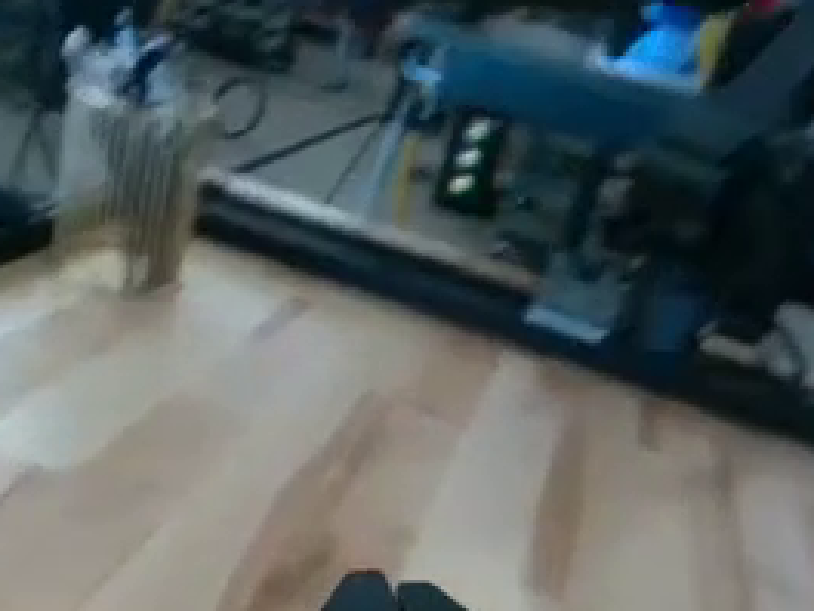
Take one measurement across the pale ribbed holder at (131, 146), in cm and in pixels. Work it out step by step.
Physical size ≈ 7.6 cm
Edge pixels: (60, 179), (197, 205)
Size in the image = √((197 - 60)² + (205 - 179)²) = 139 px
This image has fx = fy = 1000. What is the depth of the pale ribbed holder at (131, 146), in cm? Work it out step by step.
Depth = focal length × physical size / size in the image = 1000 × 7.6 / 139 = 54.7 cm
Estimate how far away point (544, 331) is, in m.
0.63
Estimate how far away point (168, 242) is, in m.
0.57
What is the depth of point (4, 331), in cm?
48.3
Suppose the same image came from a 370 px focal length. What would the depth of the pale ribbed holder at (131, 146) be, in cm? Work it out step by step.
Depth = focal length × physical size / size in the image = 370 × 7.6 / 139 = 20.2 cm
